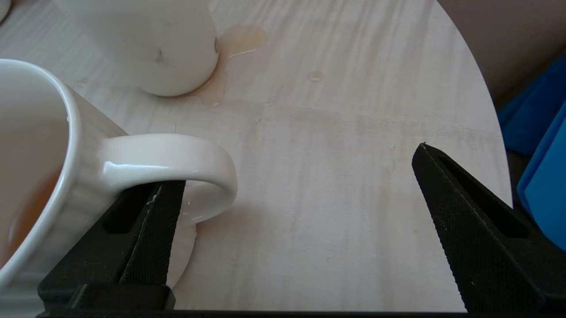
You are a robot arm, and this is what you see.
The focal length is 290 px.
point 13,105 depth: 4.1 inches
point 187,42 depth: 6.6 inches
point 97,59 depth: 8.6 inches
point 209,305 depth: 5.6 inches
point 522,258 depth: 2.6 inches
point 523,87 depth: 18.5 inches
